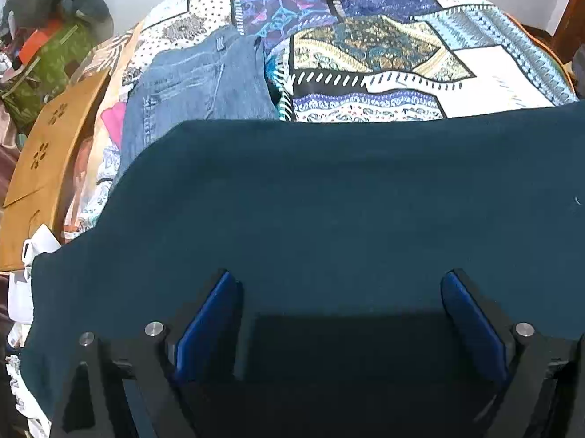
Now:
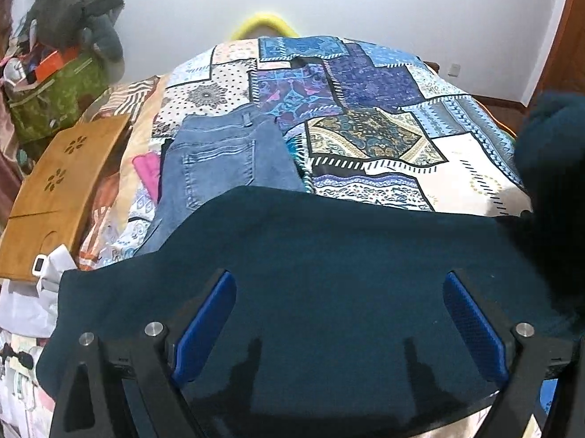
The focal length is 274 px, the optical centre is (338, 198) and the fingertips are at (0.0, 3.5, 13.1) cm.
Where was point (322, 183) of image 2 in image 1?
[306, 106]
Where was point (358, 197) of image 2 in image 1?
[355, 122]
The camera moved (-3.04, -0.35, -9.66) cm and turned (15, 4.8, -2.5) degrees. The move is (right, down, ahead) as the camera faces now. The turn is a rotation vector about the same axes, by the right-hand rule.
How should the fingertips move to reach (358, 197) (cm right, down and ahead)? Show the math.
In image 1: (355, 122)
Lens distortion: small
With the camera's turn undone = (355, 122) rotated by (-15, -4.8, 2.5) degrees = (333, 196)
Disparity in x = 333 - 358 = -25 px
Pixels from centre = 333 - 338 = -5 px
Depth = (focal length × move right - pixels from centre × move ahead) / disparity = (274 × (-3.04) - (-5) × (-9.66)) / (-25) = (-832.96 - 48.3) / (-25) = -881.26 / (-25) = 35.3 cm
Right of the camera = (x - centre x) × depth / focal length = (358 - 338) × 35.3 / 274 = 2.6 cm
Down from the camera = (y - centre y) × depth / focal length = (197 - 198) × 35.3 / 274 = -0.1 cm
From the fingertips = (right, down, depth) - fingertips = (2.6, -0.1, 35.3) - (0.0, 3.5, 13.1) = (2.6, -3.6, 22.2) cm
Is that point where the fingertips would close? no
